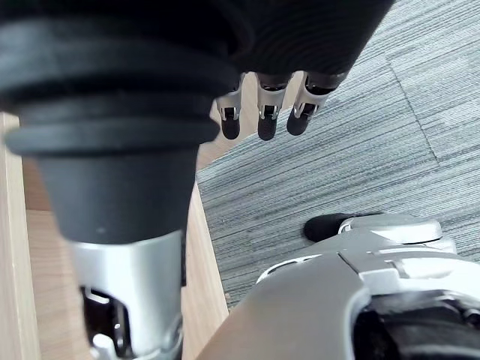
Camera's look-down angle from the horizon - 68 deg
